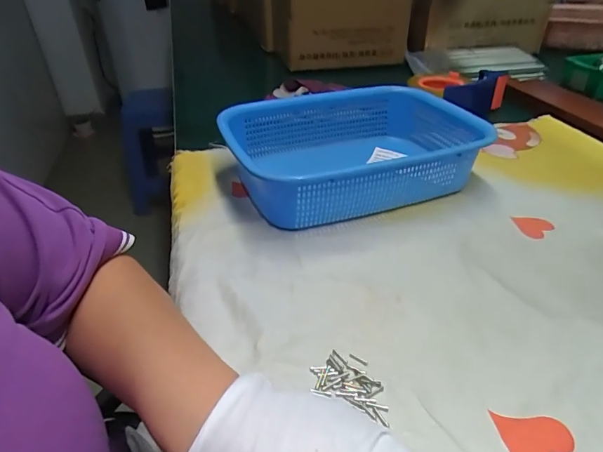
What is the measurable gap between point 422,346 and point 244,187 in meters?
0.28

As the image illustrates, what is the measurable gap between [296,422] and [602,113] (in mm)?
795

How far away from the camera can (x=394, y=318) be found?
333 mm

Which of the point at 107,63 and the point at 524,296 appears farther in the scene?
the point at 107,63

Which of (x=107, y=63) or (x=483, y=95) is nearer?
(x=483, y=95)

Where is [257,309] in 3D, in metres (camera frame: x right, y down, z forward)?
(-0.035, 0.067, 0.338)

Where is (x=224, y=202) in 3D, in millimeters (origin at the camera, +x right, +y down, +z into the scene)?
(-88, -27, 481)

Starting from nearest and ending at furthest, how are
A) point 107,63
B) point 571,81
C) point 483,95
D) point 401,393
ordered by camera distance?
point 401,393, point 483,95, point 571,81, point 107,63

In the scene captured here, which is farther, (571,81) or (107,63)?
(107,63)

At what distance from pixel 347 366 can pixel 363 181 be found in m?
0.19

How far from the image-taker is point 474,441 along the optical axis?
0.26m

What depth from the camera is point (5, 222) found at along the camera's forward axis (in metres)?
0.24

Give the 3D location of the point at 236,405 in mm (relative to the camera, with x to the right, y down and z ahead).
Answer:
(-31, 86, 202)

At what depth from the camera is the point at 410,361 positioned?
0.30 meters

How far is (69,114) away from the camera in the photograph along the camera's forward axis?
2367 mm

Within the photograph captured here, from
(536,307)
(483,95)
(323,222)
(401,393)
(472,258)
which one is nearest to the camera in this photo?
(401,393)

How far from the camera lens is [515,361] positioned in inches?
12.03

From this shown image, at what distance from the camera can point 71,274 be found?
0.913ft

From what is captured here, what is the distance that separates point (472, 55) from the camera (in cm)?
89.2

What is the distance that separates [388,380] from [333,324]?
2.33 inches

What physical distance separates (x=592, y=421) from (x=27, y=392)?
0.33 meters

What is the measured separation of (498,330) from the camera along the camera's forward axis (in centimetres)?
32.6

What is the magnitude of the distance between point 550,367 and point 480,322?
54 millimetres
